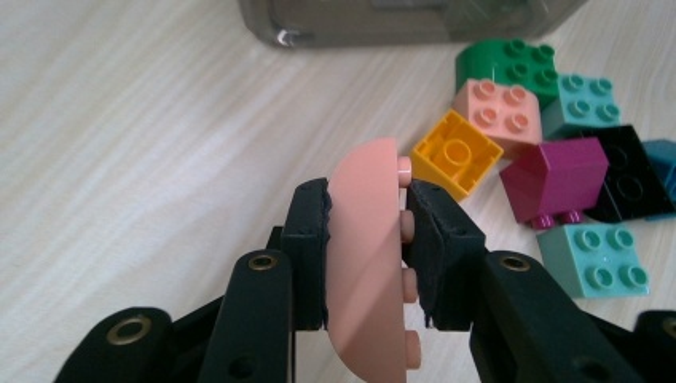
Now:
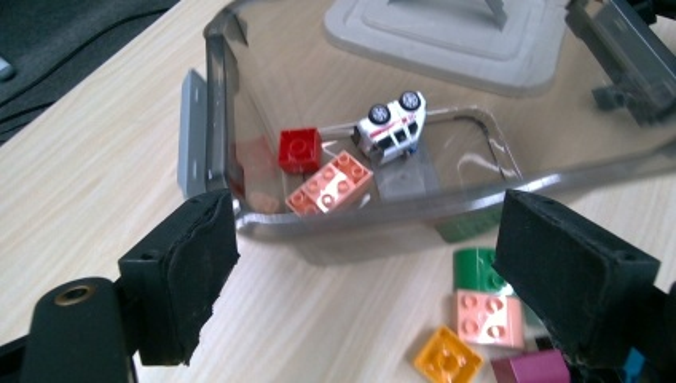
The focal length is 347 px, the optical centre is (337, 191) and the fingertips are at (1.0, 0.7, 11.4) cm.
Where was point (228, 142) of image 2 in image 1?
out of view
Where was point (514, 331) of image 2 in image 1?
[536, 127]
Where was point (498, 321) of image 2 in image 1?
[519, 113]
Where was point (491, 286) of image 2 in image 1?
[512, 77]
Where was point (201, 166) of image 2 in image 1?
out of view
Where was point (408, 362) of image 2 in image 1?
[406, 155]
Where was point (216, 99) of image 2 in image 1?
out of view
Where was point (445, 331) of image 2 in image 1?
[454, 116]
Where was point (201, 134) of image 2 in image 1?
out of view
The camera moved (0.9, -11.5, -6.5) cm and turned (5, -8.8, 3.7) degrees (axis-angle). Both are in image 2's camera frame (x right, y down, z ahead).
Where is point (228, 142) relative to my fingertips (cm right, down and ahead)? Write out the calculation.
In image 1: out of view, so can't triangulate
Depth ~ 16.9 cm
Right of the camera = (x - centre x) * depth / focal length = (228 - 337) * 16.9 / 347 = -5.3 cm
Down from the camera = (y - centre y) * depth / focal length = (142 - 191) * 16.9 / 347 = -2.4 cm
Offset = (right, down, depth) - fingertips = (-5.3, -2.4, 16.9) - (1.0, 0.7, 11.4) = (-6.3, -3.1, 5.5) cm
If I closed now, would that point be between the fingertips? no
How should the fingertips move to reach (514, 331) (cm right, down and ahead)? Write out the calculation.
In image 1: (536, 127)
Lens distortion: small
Corrected for the turn = (536, 127) rotated by (-5, 8.8, -3.7) degrees = (606, 137)
Parallax in y = 137 - 331 = -194 px
Pixels from centre = 137 - 191 = -54 px
Depth = (focal length * move down - pixels from centre * move ahead) / parallax = (347 * (-11.5) - (-54) * (-6.5)) / (-194) = (-3990.5 - 351) / (-194) = -4341.5 / (-194) = 22.4 cm
Right of the camera = (x - centre x) * depth / focal length = (514 - 337) * 22.4 / 347 = 11.4 cm
Down from the camera = (y - centre y) * depth / focal length = (331 - 191) * 22.4 / 347 = 9.0 cm
Offset = (right, down, depth) - fingertips = (11.4, 9.0, 22.4) - (1.0, 0.7, 11.4) = (10.4, 8.3, 11.0) cm
If I closed now, would that point be between the fingertips? no
